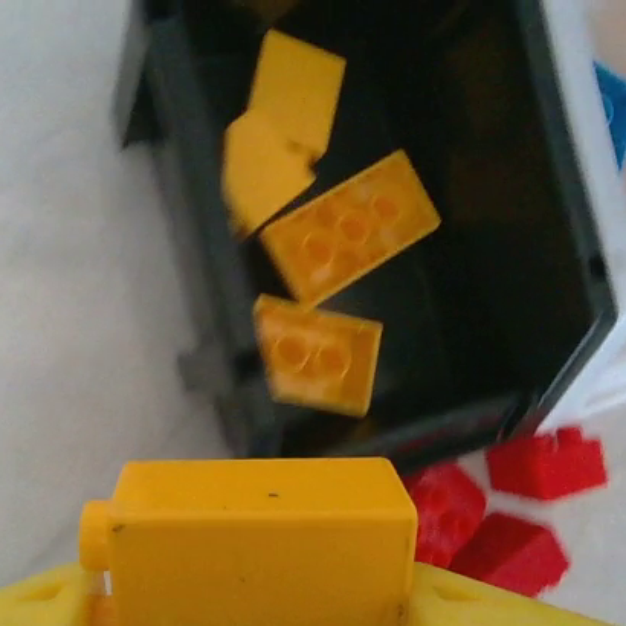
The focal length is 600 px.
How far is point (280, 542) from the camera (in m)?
0.075
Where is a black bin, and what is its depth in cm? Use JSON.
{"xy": [512, 243], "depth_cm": 19.8}
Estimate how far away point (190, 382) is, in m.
0.221
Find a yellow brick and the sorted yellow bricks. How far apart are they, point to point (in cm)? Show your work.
Yellow brick: at (260, 579), depth: about 7.6 cm
Sorted yellow bricks: at (350, 228), depth: about 21.2 cm
Difference across the image: about 8.5 cm
Depth difference = 21.2 - 7.6 = 13.6 cm
Straight-line distance = sqrt(difference across the image^2 + depth difference^2) = sqrt(8.5^2 + 13.6^2) = 16.0 cm
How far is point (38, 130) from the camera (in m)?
0.210
